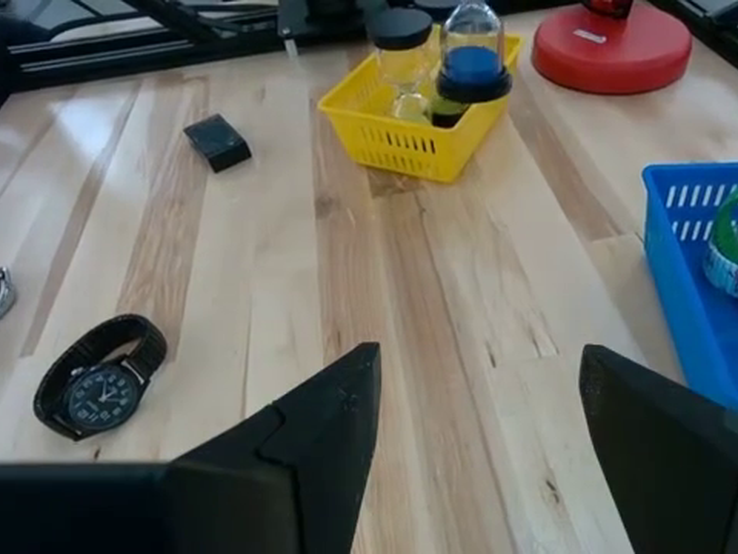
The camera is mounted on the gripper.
If the black wristwatch were shoved to the right across the picture, would it head toward the middle or the edge?
Answer:
The middle
If only the left half of the picture were kept, would the black wristwatch be cropped out?
Answer:
No
